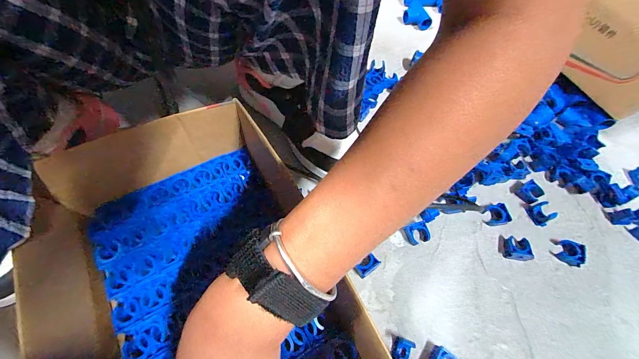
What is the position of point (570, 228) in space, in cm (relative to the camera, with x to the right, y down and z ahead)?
(33.8, 6.6, 40.0)

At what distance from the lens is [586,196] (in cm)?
42.3

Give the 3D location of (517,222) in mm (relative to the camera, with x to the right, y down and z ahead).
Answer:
(262, 57, 395)

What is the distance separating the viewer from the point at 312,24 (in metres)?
0.242

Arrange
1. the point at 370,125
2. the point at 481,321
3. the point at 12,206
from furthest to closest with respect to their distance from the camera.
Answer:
the point at 481,321 > the point at 12,206 > the point at 370,125

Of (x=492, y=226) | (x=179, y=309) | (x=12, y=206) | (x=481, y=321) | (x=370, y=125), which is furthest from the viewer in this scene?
(x=492, y=226)

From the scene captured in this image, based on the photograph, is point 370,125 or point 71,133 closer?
point 370,125

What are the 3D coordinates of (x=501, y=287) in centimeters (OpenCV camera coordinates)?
(22.0, 13.0, 35.9)

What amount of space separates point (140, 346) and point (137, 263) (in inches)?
3.14

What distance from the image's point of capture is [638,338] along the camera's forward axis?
0.347 m

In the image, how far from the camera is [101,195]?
1.102 ft

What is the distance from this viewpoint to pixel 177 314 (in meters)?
0.296

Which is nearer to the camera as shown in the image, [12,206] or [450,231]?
[12,206]

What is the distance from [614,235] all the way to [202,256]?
532mm

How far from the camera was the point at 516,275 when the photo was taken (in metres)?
0.369

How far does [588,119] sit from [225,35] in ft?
1.751

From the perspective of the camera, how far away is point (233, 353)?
16.9 cm

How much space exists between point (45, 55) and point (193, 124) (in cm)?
12.6

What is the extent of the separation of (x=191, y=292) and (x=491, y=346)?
329mm

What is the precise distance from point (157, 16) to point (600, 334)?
590 mm

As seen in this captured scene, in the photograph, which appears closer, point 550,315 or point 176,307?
point 176,307

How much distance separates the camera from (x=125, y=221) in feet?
1.101

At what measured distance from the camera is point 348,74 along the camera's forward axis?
21.4 centimetres
